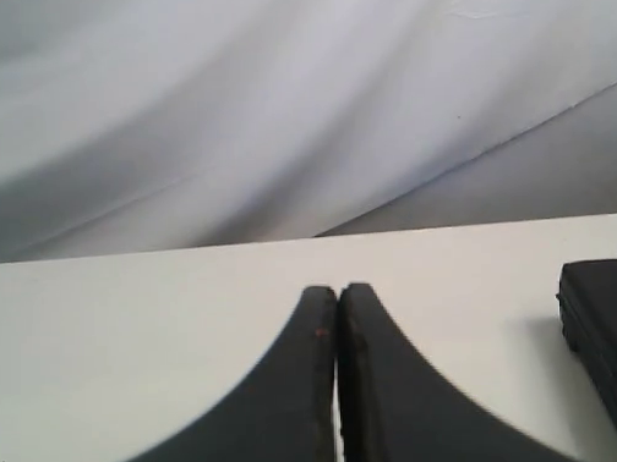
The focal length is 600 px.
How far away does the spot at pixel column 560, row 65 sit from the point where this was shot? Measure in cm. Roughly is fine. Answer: 90 centimeters, roughly.
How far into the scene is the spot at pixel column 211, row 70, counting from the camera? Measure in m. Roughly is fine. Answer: About 0.90 meters from the camera.
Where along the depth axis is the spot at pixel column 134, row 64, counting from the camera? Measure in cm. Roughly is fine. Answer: I'd say 91 centimeters.
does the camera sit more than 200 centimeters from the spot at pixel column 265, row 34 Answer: no
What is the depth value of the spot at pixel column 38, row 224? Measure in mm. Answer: 1016 millimeters, roughly.
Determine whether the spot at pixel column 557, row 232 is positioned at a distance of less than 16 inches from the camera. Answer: no
